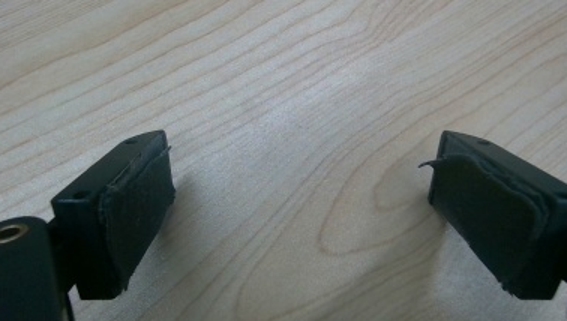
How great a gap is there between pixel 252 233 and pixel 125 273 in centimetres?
3.8

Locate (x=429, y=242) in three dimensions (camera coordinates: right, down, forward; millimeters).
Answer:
(43, 24, 97)

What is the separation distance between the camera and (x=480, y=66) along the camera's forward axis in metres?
0.125

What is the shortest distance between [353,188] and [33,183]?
0.331ft

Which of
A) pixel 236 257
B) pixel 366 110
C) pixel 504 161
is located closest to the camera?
pixel 504 161

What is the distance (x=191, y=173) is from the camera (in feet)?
0.339

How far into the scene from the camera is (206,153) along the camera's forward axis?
0.350ft

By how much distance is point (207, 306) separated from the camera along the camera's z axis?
88 millimetres

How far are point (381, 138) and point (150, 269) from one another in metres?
0.083

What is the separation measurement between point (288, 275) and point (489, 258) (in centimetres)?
4.9

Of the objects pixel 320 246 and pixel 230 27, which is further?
pixel 230 27

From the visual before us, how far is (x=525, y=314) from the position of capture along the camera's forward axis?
0.090 m

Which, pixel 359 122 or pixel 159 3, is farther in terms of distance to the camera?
pixel 159 3

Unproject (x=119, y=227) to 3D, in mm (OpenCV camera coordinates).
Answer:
(-32, 13, 64)

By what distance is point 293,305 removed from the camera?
0.089 m

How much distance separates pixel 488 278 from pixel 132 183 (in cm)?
9.8

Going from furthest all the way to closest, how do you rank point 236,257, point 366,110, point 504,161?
point 366,110
point 236,257
point 504,161

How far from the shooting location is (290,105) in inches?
4.53

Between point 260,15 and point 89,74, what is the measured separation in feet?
0.229

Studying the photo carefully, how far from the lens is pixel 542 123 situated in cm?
11.5

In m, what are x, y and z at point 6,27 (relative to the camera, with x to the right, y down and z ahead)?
(-0.111, -0.053, 0.127)

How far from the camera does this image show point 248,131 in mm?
110

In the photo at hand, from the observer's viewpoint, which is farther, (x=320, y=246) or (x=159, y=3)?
(x=159, y=3)
